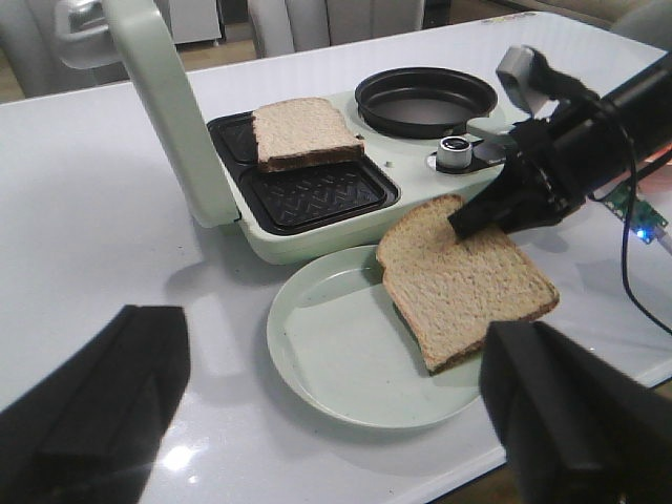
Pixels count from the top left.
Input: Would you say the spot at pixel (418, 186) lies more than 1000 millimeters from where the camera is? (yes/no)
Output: No
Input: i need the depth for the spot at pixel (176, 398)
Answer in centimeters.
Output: It's roughly 10.0 centimeters from the lens.
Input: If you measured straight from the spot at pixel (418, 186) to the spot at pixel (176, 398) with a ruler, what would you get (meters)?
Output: About 0.405 meters apart.
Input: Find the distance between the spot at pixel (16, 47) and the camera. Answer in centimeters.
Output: That's 138.8 centimeters.
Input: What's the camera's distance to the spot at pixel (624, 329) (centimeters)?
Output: Roughly 42.1 centimeters.
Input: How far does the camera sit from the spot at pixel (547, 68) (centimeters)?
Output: Roughly 39.8 centimeters from the viewpoint.
